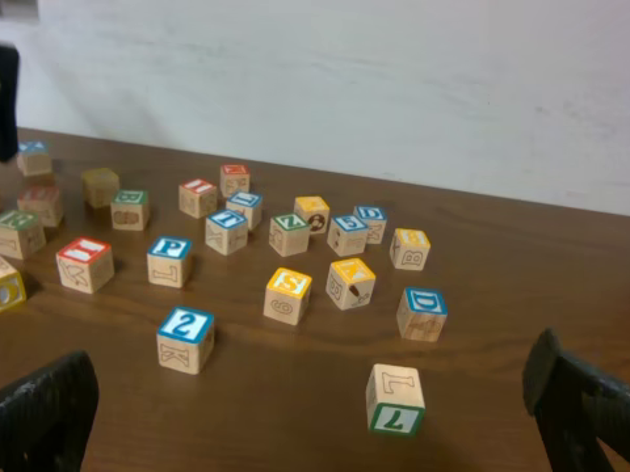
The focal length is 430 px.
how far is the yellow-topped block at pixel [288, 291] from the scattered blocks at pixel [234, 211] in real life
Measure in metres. 0.124 metres
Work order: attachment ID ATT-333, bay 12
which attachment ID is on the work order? The attachment ID is ATT-333.
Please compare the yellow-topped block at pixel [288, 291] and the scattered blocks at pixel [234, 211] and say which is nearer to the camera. the yellow-topped block
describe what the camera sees Wooden letter and number blocks are spread over a dark brown tabletop in front of a pale wall, with black gripper parts at the edges.
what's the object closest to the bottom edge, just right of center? It's a wooden alphabet block with a green-framed face.
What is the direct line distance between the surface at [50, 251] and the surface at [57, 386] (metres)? 0.353 metres
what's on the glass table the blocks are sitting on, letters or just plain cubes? Lettered blocks, but the table is dark brown wood, not glass.
